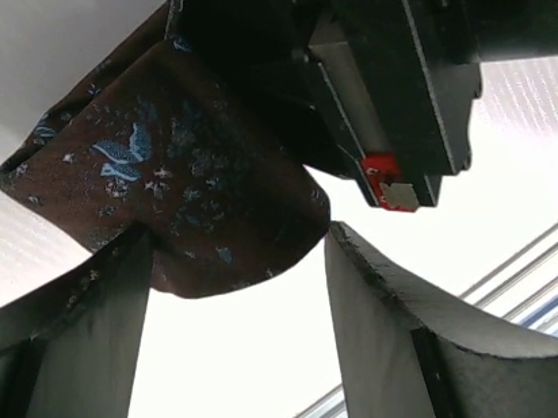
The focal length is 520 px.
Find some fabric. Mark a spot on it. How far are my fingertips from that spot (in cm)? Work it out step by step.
Where the fingertips would meet: at (236, 234), depth ≈ 14.9 cm
Fabric: at (149, 146), depth ≈ 12.5 cm
Ahead = object depth − fingertip depth = 12.5 − 14.9 = -2.4 cm
Right of the fingertips ≈ -2.1 cm
Down from the fingertips ≈ -2.4 cm
Straight-line distance = √(ahead² + right² + down²) = √((-2.4)² + (-2.1)² + (-2.4)²) = 4.0 cm
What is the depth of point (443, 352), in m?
0.061
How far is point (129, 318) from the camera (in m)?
0.117
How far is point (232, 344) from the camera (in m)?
0.259
